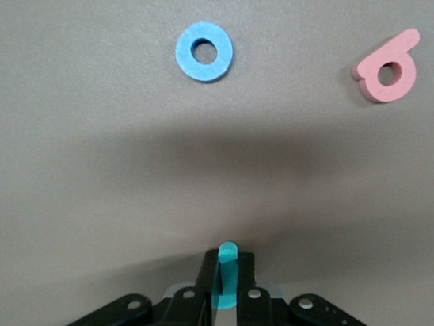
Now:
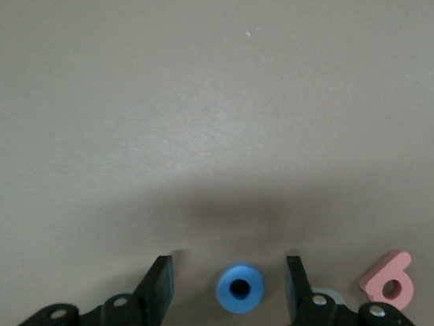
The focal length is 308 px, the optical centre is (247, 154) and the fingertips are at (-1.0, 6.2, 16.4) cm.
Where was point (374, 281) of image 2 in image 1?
[369, 62]
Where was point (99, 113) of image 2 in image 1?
out of view
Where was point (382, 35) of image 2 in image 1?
out of view
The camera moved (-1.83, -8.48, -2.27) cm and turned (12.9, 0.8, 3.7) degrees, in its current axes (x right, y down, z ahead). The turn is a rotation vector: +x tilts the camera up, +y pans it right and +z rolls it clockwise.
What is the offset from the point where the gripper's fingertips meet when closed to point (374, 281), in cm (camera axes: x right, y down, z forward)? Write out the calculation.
In image 1: (369, 62)
Lens distortion: small
Without the rotation = (369, 62) rotated by (-12.9, -0.8, -3.7) degrees = (355, 127)
Shift in y = 127 - 281 = -154 px
Pixels from centre = 127 - 154 = -27 px
Depth = (focal length * move down - pixels from centre * move ahead) / shift = (308 * (-8.48) - (-27) * (-2.27)) / (-154) = (-2611.84 - 61.29) / (-154) = -2673.13 / (-154) = 17.4 cm
Right of the camera = (x - centre x) * depth / focal length = (374 - 247) * 17.4 / 308 = 7.2 cm
Down from the camera = (y - centre y) * depth / focal length = (281 - 154) * 17.4 / 308 = 7.2 cm
Offset = (right, down, depth) - fingertips = (7.2, 7.2, 17.4) - (-1.0, 6.2, 16.4) = (8.2, 1.0, 1.0) cm
Between the fingers? no
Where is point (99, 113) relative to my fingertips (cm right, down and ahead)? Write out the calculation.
In image 1: out of view, so can't triangulate
Estimated depth: about 16.8 cm
Right of the camera = (x - centre x) * depth / focal length = (99 - 247) * 16.8 / 308 = -8.1 cm
Down from the camera = (y - centre y) * depth / focal length = (113 - 154) * 16.8 / 308 = -2.2 cm
Offset = (right, down, depth) - fingertips = (-8.1, -2.2, 16.8) - (-1.0, 6.2, 16.4) = (-7.1, -8.4, 0.4) cm
Between the fingers? no
